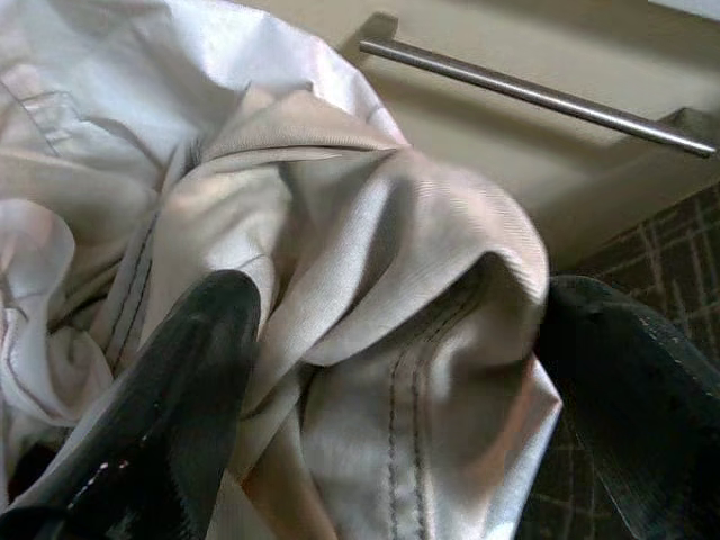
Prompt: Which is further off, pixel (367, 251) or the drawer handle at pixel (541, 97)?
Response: the drawer handle at pixel (541, 97)

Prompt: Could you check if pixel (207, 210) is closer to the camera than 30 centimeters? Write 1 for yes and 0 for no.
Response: 1

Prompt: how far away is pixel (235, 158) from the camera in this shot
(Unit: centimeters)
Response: 13.3 centimeters

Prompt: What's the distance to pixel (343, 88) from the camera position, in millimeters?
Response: 210 millimeters

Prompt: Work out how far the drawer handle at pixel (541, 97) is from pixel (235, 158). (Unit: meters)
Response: 0.171 meters

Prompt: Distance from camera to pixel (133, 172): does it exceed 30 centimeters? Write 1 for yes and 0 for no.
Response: 0

